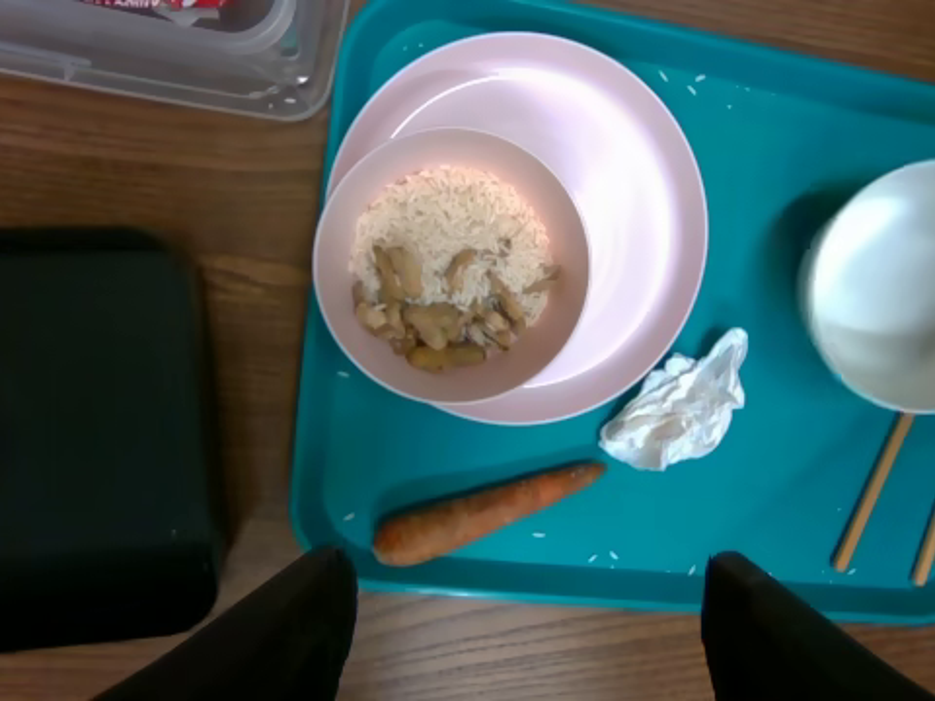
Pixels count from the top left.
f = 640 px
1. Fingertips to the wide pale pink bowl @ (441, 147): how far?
23 centimetres
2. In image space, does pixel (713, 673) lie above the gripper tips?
no
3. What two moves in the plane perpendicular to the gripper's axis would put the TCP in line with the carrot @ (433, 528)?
left by 5 centimetres, then down by 15 centimetres
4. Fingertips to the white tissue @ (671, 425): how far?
25 centimetres
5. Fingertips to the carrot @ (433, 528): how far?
24 centimetres
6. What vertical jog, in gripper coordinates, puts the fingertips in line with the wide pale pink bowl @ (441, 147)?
up by 3 centimetres
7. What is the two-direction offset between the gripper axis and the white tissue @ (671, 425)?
right by 7 centimetres, then down by 11 centimetres
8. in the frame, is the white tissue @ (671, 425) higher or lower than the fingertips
higher
